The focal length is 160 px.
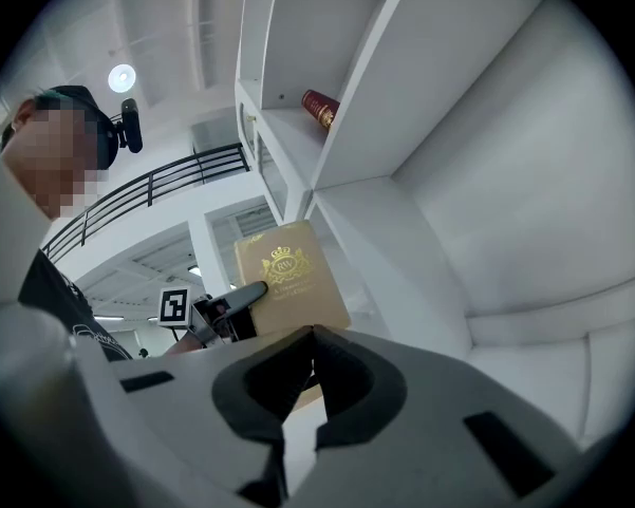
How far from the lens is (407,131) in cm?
21.8

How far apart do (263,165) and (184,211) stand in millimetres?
1720

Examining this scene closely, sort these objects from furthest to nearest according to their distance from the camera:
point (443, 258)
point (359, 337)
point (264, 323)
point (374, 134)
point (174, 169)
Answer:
point (174, 169), point (443, 258), point (264, 323), point (374, 134), point (359, 337)

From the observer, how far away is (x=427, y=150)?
270 mm

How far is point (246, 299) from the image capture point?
9.44 inches

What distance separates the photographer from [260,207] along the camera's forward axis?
2039 mm

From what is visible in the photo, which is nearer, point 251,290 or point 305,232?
point 251,290

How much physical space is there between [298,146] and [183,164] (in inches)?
118.85

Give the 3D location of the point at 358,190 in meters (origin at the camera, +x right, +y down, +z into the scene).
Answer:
(0.086, -0.131, 0.311)

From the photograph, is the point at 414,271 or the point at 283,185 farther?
the point at 283,185

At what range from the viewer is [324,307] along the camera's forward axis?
274mm

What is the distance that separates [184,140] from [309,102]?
12.779 feet

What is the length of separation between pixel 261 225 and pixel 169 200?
1.507m

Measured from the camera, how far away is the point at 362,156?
245 millimetres

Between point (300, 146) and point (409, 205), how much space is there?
0.287 metres

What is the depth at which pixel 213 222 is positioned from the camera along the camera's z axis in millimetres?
1856

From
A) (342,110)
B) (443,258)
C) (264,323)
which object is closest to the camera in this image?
(342,110)

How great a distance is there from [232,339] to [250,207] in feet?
6.542

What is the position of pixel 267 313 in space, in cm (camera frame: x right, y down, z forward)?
(-8.4, 10.2, 25.8)

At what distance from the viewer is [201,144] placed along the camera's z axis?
2.617 meters

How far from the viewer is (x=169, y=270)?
2.504 metres

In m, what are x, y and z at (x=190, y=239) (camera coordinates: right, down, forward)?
(-2.011, -0.225, 2.124)

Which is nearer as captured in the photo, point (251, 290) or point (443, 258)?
point (251, 290)
